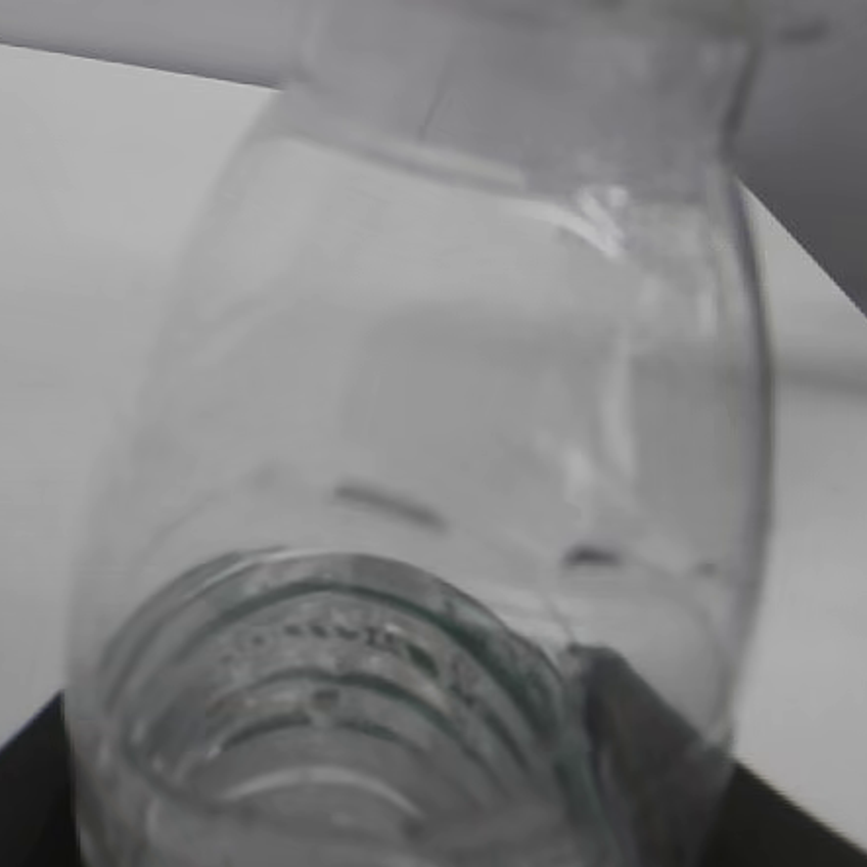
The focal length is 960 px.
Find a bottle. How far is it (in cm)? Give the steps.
Location: (486, 390)
Edges: (106, 469), (770, 469)
Apparent size = 770 - 106 = 664 px
True size ~ 20.9 cm
Distance = focal length * true size / apparent size = 960 * 20.9 / 664 = 30.2 cm
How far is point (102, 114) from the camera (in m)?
0.530
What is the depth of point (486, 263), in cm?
41.7
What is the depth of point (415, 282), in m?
0.391
